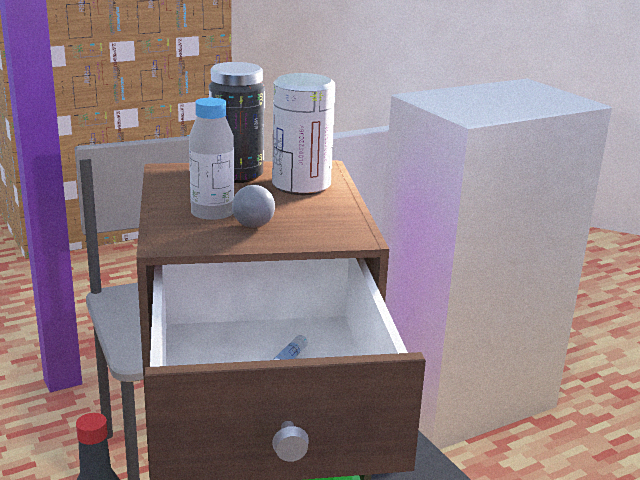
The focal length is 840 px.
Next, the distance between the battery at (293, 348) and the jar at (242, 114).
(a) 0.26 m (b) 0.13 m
(a)
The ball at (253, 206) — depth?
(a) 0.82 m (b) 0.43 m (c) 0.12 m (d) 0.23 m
(a)
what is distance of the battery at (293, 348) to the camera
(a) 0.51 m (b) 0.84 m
(b)
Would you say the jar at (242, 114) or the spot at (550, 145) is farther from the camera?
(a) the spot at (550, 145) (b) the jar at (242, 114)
(a)
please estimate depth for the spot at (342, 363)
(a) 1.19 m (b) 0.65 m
(b)
